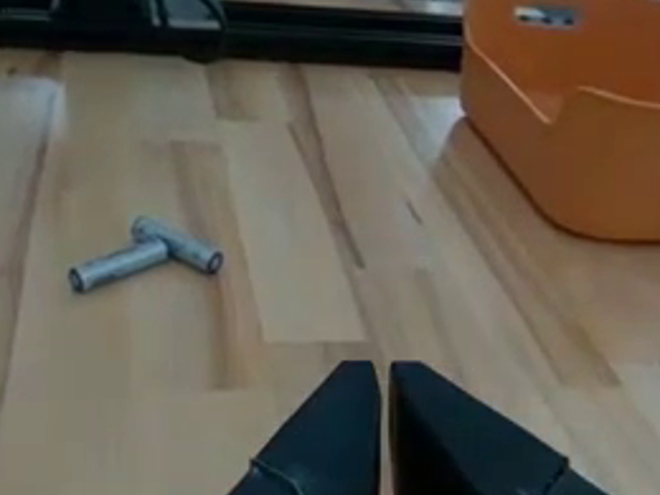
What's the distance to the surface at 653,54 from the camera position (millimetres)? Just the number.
528
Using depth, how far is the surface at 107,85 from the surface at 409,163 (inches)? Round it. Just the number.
8
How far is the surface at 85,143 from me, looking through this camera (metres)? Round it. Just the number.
0.43
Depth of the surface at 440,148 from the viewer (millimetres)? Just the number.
489
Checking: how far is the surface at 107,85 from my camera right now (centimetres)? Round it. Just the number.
50
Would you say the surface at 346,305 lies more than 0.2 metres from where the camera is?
Yes
